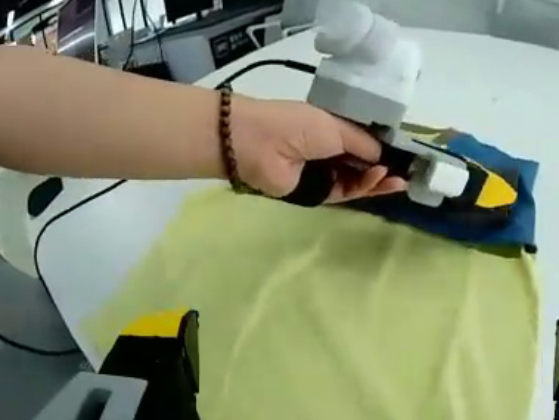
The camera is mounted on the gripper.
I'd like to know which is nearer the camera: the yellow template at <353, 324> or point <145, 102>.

Point <145, 102>

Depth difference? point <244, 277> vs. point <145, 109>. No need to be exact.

About 98 millimeters

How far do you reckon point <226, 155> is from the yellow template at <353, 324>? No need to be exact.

About 144 millimeters

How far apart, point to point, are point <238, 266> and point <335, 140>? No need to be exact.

About 145 millimeters

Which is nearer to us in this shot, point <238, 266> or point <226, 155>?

Point <226, 155>

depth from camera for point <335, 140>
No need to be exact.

About 192 millimeters

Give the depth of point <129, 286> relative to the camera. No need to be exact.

About 287 millimeters

